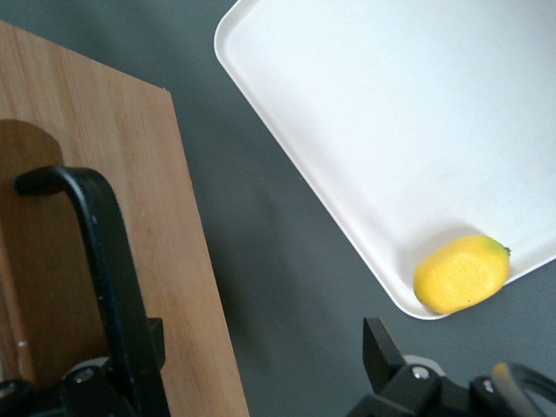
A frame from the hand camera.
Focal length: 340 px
**Is the spot at [95, 157] farther from the camera than the spot at [260, 226], or is it the other way around?**
spot at [260, 226]

**Is the spot at [46, 133] farther from the camera than the spot at [292, 33], or is it the other way around?**
spot at [292, 33]

**Is the spot at [56, 135] farther from the camera than the spot at [440, 154], or is it the other way around?**
spot at [440, 154]

